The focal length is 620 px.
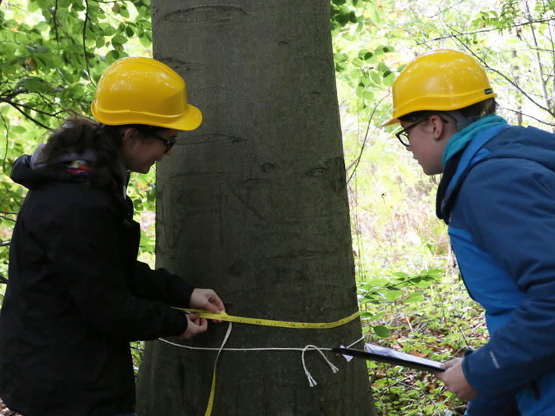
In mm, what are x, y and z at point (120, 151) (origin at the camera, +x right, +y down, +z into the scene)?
(-578, -211, 2308)

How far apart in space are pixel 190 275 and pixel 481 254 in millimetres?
1213

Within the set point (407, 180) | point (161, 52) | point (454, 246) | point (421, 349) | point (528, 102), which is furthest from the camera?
point (407, 180)

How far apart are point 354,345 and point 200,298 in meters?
0.68

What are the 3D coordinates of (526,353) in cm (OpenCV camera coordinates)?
(62, 36, 152)

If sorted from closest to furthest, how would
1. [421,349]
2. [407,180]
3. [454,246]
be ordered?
[454,246] < [421,349] < [407,180]

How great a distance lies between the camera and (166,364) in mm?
2578

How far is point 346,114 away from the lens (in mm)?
11871

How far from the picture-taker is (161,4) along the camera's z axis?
2568mm

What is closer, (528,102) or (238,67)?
(238,67)

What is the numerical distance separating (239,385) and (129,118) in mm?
1080

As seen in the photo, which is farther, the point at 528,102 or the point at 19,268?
the point at 528,102

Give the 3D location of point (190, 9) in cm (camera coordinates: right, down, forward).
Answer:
(-35, -79, 246)

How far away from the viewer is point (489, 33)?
289 inches

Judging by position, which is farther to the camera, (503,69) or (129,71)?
(503,69)

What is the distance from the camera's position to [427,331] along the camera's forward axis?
5.62m

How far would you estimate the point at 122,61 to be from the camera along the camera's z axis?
233 cm

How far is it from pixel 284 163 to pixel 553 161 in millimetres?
1011

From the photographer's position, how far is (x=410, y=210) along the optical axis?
9294mm

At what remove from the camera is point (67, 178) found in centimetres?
208

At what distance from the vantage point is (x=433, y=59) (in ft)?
6.73

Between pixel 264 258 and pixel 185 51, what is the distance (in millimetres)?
890

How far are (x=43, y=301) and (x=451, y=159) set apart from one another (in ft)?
4.56
